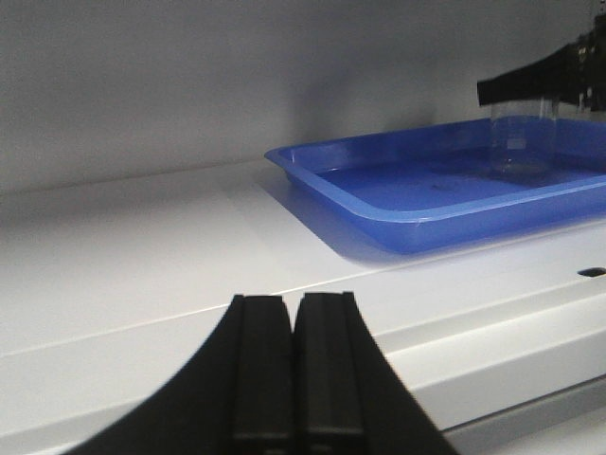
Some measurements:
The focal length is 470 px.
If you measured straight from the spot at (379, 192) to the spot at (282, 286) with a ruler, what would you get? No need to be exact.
18 cm

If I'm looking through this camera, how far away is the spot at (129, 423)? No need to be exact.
7 cm

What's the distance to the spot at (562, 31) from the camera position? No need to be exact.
69 cm

